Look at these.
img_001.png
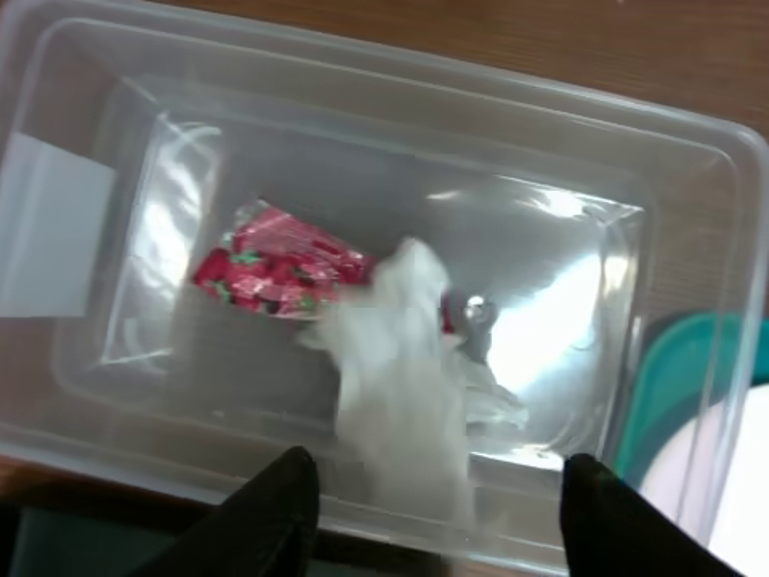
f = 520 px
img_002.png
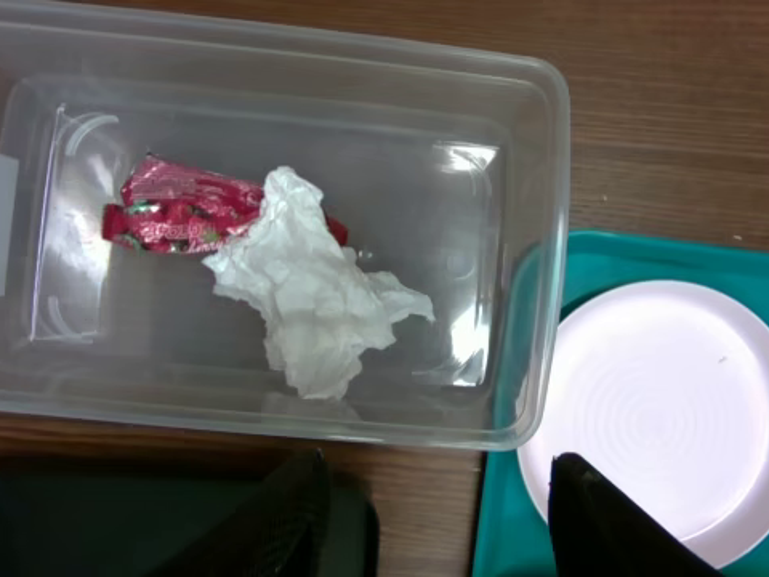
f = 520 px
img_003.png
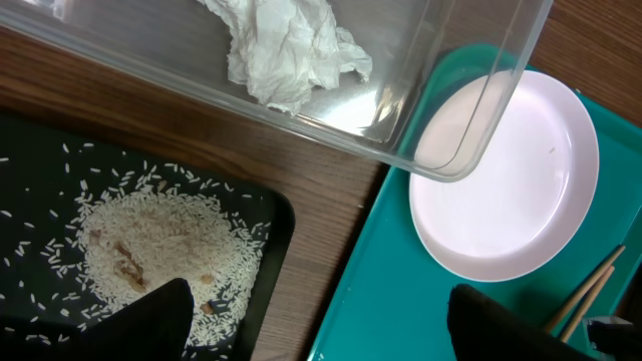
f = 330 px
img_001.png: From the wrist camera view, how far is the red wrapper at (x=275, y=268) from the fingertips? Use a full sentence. Measured at the fingertips, my distance to the red wrapper at (x=275, y=268) is 18.2 centimetres.
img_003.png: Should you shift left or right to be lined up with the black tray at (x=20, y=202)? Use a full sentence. With respect to the fingers, the black tray at (x=20, y=202) is located on the left.
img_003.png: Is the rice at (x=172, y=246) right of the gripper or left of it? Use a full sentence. Relative to the gripper, the rice at (x=172, y=246) is on the left.
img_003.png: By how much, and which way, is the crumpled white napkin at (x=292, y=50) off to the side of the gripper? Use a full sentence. With respect to the gripper tips, the lateral displacement of the crumpled white napkin at (x=292, y=50) is 1.9 centimetres to the left.
